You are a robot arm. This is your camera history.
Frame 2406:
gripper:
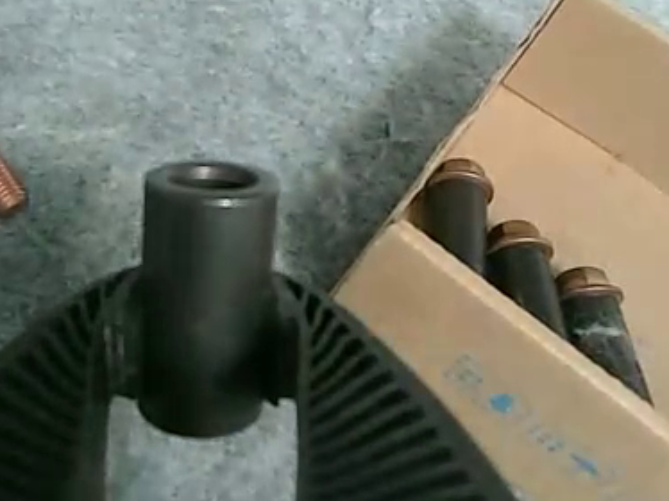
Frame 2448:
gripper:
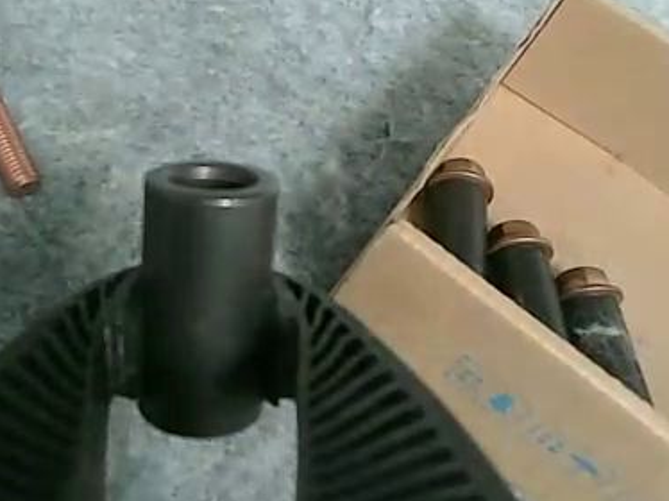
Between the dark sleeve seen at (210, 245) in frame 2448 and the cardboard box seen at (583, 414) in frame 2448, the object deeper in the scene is the cardboard box.
